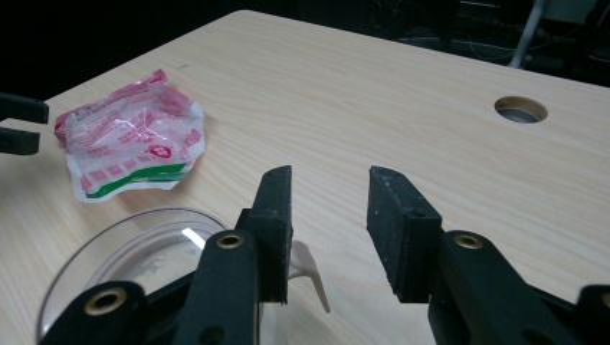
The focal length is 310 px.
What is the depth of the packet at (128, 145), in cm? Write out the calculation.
True size ≈ 13.8 cm
Endpoints: (70, 172), (202, 111)
Apparent size = √((202 − 70)² + (172 − 111)²) = 145 px
Distance from the camera = focal length × true size / apparent size = 310 × 13.8 / 145 = 29.5 cm
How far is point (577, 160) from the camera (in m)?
0.28
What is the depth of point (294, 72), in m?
0.44
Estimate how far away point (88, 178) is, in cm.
26.5
